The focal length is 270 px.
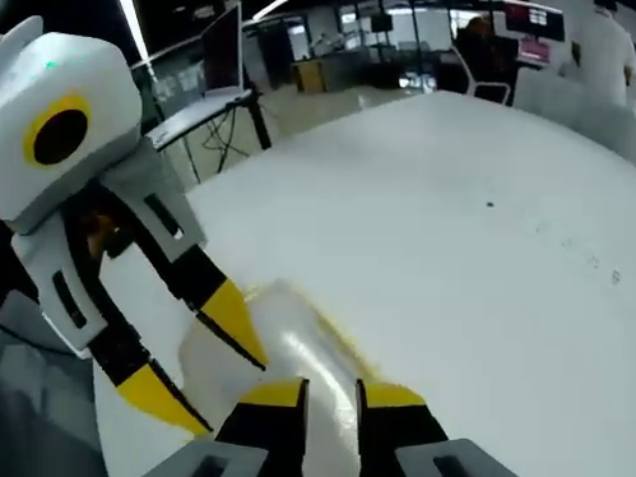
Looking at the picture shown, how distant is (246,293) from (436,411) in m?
0.22

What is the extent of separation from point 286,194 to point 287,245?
0.13 meters

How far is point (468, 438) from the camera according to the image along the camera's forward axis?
133 millimetres

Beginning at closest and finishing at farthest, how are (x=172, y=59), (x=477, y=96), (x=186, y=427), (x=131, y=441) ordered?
(x=186, y=427) → (x=131, y=441) → (x=477, y=96) → (x=172, y=59)

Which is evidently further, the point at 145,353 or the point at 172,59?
the point at 172,59

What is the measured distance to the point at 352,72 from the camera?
13.829 ft

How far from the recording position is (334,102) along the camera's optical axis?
147.87 inches

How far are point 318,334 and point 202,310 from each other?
145 mm

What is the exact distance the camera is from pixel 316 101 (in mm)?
4046

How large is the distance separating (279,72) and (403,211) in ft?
17.34

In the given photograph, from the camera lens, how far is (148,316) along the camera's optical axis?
0.978ft

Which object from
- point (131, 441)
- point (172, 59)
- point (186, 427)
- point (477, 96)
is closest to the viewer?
point (186, 427)

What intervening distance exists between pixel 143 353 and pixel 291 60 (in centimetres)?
561.5

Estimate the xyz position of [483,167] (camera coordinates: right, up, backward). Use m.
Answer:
(0.276, 0.125, -0.384)

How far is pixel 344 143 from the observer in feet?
1.80

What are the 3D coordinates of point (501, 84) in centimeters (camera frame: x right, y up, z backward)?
(138.7, 123.1, -148.3)

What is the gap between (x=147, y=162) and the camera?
0.11 metres

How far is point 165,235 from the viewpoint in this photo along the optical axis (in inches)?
4.26

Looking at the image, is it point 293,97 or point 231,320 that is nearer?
point 231,320

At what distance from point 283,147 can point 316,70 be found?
14.633 feet

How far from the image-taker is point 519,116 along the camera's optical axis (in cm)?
56.8

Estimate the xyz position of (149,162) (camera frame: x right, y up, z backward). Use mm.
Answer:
(-82, 39, -110)

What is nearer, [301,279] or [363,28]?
[301,279]
